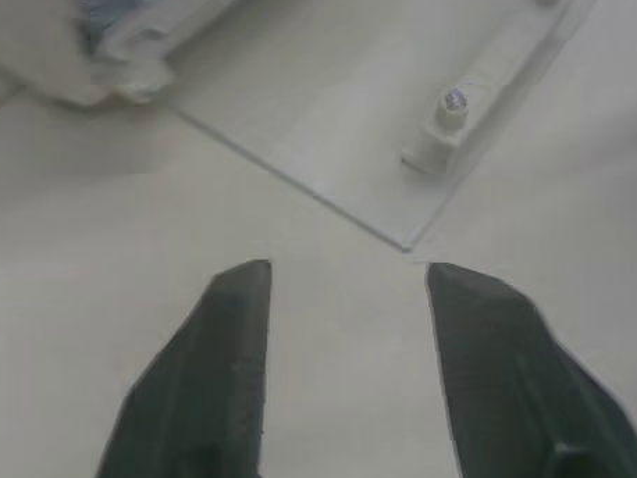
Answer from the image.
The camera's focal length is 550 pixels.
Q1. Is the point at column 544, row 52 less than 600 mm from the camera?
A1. yep

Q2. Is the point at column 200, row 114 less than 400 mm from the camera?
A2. yep

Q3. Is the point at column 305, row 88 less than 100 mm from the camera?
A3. nope

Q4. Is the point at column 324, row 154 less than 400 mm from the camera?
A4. yep

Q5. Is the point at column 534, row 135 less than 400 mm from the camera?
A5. yep

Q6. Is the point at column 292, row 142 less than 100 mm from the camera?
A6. nope

